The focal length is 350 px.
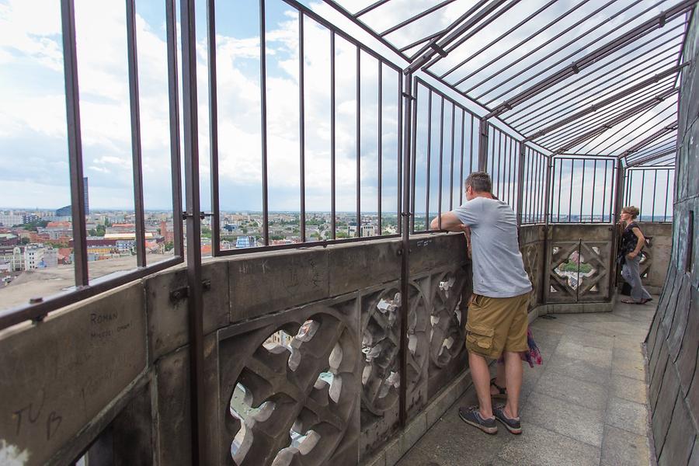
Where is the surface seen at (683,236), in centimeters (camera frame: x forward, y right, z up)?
(351, 331, -3)

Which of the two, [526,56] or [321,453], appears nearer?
[321,453]

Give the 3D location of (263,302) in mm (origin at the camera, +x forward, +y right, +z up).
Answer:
(1668, -404, -327)

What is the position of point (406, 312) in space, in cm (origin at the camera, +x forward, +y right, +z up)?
(274, 44, -62)

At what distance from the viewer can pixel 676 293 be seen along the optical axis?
3.42 m

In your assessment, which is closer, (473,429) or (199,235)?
(199,235)

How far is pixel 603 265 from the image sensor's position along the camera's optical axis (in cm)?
674

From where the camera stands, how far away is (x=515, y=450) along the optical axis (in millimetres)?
2875

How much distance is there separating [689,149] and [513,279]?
2379mm

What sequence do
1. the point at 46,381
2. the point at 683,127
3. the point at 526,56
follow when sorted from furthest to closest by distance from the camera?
the point at 683,127
the point at 526,56
the point at 46,381

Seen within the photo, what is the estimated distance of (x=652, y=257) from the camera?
27.1 ft

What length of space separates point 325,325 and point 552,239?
19.9ft

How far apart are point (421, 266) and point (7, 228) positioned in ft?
8.56

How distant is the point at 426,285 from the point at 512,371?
110 cm

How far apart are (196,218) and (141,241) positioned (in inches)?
9.3

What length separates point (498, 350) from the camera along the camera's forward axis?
121 inches

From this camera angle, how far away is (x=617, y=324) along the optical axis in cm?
603

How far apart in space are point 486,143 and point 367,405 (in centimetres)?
321

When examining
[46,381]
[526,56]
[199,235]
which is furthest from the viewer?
[526,56]

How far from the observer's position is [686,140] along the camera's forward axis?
387cm

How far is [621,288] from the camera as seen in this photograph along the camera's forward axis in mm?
8156

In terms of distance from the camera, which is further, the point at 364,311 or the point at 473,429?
the point at 473,429

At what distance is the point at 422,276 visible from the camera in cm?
298
